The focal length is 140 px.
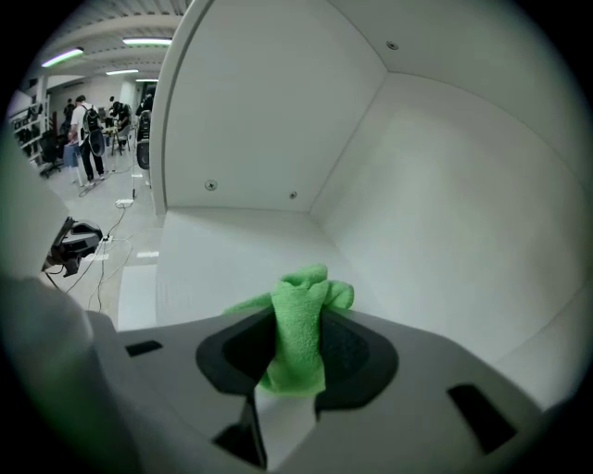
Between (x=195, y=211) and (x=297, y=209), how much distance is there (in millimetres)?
172

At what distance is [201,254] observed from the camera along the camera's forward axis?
0.127 m

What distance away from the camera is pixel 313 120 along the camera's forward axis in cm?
15.3

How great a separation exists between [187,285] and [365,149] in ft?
0.919

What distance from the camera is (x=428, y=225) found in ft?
0.431

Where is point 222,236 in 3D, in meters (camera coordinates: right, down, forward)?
(-0.089, 0.000, 0.153)

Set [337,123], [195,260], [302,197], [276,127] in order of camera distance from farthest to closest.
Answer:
[302,197] > [337,123] > [276,127] > [195,260]

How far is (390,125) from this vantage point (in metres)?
0.146

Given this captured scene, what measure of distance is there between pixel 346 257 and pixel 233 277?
175 millimetres

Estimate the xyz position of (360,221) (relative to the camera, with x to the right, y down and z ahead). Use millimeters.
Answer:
(95, -23, 203)

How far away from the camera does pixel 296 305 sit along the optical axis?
3.66 inches

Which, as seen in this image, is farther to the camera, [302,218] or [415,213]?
[302,218]

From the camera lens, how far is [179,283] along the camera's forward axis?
3.89 inches

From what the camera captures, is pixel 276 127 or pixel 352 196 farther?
pixel 352 196

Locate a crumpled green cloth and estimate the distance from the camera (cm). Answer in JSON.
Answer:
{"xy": [306, 289], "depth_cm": 10.0}

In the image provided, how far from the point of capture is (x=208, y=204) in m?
0.167

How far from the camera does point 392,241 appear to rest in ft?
0.551

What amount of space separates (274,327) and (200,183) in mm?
175

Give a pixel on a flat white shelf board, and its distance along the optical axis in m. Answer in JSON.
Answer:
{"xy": [208, 265], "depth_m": 0.124}
